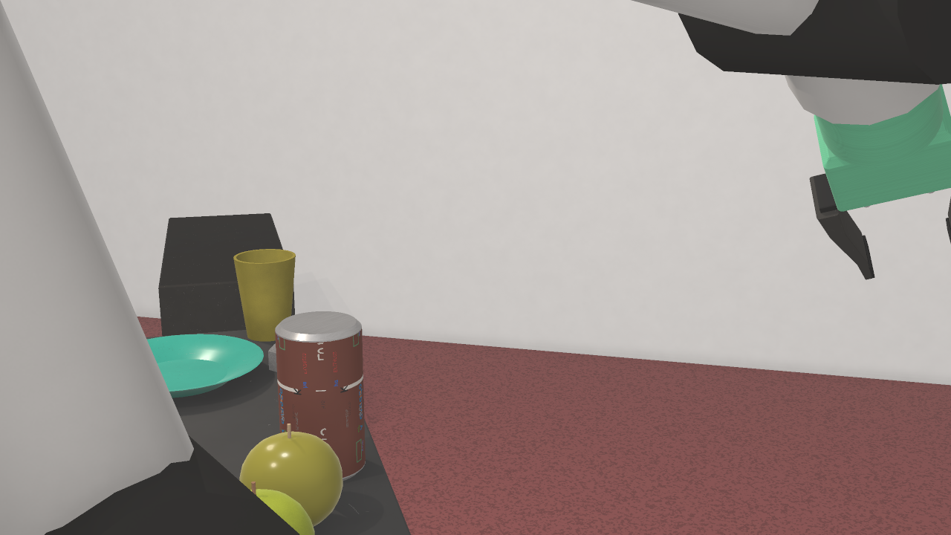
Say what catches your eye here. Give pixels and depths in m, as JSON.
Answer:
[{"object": "cup", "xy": [265, 290], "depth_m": 1.072}]

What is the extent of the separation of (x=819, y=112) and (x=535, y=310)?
3.042 meters

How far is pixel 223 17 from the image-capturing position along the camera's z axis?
11.556 feet

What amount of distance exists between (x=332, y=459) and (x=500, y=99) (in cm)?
276.1

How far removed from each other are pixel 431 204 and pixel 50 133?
10.533ft

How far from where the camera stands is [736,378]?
327.6 cm

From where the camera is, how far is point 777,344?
10.921 feet

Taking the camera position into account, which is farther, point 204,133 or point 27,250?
point 204,133

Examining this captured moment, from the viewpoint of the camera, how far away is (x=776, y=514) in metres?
2.392

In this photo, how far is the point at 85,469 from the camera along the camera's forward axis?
305 mm

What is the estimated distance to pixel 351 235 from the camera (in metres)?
3.607

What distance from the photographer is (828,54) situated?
0.402m

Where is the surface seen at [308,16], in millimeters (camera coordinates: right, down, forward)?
(-580, -872, 3445)

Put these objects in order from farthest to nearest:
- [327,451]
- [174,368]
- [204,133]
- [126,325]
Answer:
[204,133]
[174,368]
[327,451]
[126,325]

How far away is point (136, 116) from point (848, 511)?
9.122 ft

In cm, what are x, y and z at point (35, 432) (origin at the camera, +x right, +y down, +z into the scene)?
(-13.1, 4.9, 29.5)

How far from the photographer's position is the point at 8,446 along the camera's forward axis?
0.963 feet

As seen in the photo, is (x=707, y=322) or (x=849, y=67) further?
(x=707, y=322)
